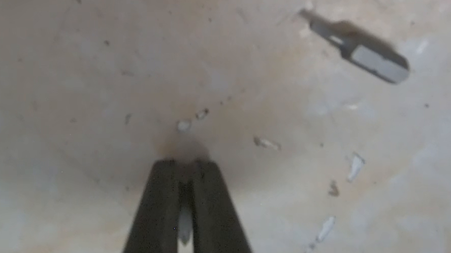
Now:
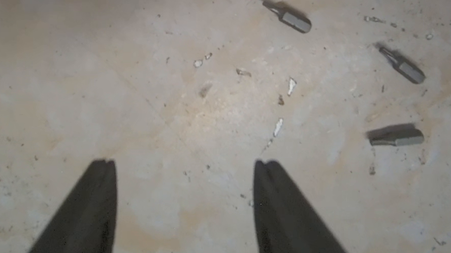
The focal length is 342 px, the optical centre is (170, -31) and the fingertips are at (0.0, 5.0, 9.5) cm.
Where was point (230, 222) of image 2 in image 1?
out of view
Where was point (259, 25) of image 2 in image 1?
[301, 63]
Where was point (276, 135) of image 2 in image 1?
[321, 239]
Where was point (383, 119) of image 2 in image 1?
out of view
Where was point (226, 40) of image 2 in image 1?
[236, 89]
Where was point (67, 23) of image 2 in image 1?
out of view
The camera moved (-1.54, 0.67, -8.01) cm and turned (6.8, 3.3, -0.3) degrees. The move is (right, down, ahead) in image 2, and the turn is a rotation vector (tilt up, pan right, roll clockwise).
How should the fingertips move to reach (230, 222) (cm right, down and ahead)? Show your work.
In image 1: out of view, so can't triangulate
Depth ≈ 17.9 cm
Right of the camera ≈ 3.1 cm
Down from the camera ≈ 12.4 cm
From the fingertips = (right, down, depth) − fingertips = (3.1, 12.4, 17.9) − (0.0, 5.0, 9.5) = (3.1, 7.4, 8.4) cm
Would closing now pinch that exact spot? no
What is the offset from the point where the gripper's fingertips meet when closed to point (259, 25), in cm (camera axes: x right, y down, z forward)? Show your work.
In image 1: (301, 63)
Lens distortion: small
Corrected for the turn = (301, 63) rotated by (-6.8, -3.3, 0.3) degrees = (283, 107)
Disparity in y = 107 − 25 = 82 px
Pixels from centre = 107 − (-31) = 138 px
Depth = (focal length × move down − pixels from centre × move ahead) ÷ disparity = (342 × 0.67 − 138 × (-8.01)) ÷ 82 = (229.14 − (-1105.38)) ÷ 82 = 1334.52 ÷ 82 = 16.3 cm
Right of the camera ≈ 4.3 cm
Down from the camera ≈ 2.5 cm
From the fingertips = (right, down, depth) − fingertips = (4.3, 2.5, 16.3) − (0.0, 5.0, 9.5) = (4.3, -2.5, 6.8) cm
Would closing now pinch that exact spot? no
